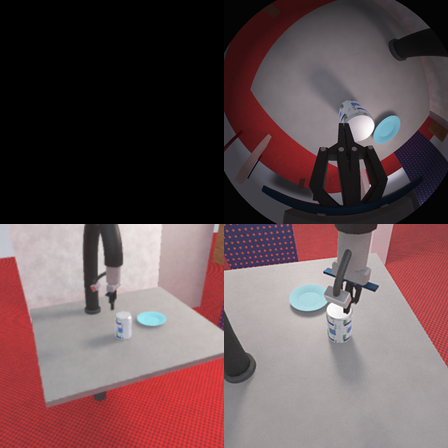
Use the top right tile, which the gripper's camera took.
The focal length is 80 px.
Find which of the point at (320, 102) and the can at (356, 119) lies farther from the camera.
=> point at (320, 102)
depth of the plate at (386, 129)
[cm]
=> 28.8
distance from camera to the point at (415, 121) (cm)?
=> 28.9
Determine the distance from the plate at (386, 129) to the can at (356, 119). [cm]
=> 24.2
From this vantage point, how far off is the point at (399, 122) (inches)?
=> 10.3
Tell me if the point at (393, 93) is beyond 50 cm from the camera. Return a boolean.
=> false
